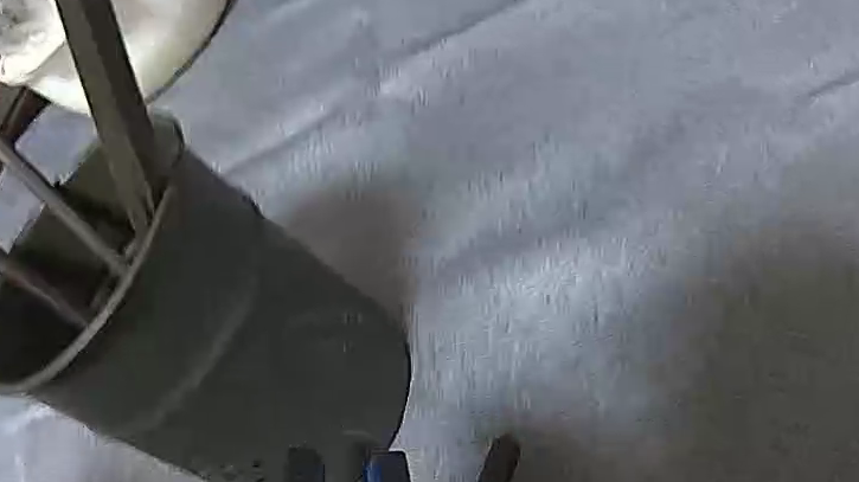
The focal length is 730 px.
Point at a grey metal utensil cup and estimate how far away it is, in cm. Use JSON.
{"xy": [229, 348], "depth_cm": 17.0}
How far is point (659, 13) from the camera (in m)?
0.23
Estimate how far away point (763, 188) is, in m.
0.17
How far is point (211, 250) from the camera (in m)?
0.16
